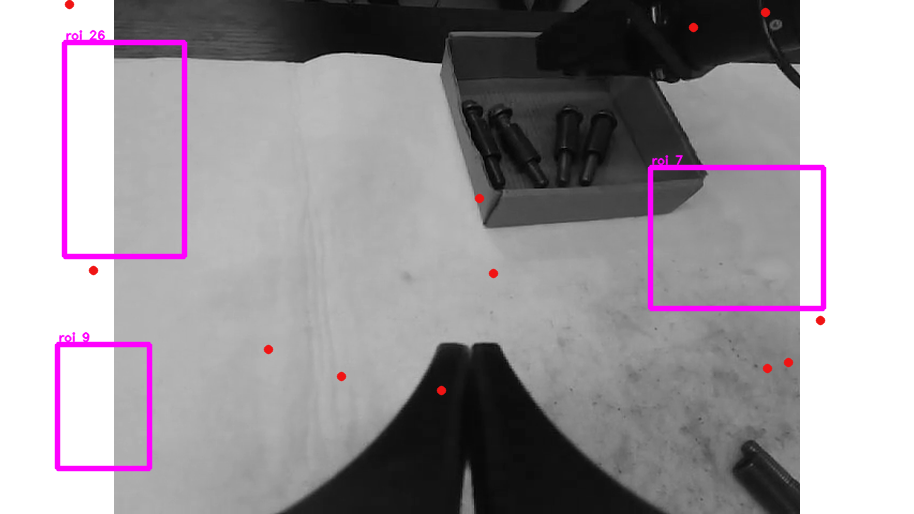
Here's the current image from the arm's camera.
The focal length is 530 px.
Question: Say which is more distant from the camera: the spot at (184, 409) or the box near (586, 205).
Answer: The box near (586, 205).

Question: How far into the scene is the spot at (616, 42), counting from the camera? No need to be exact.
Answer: 30 cm.

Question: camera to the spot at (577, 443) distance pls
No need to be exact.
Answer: 29 cm.

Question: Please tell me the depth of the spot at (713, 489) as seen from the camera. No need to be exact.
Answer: 29 cm.

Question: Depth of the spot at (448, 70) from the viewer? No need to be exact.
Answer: 39 cm.

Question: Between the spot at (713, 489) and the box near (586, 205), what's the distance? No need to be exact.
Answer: 18 cm.

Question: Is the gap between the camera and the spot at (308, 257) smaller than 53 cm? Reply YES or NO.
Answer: YES.

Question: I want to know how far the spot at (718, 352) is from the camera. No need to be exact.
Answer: 34 cm.

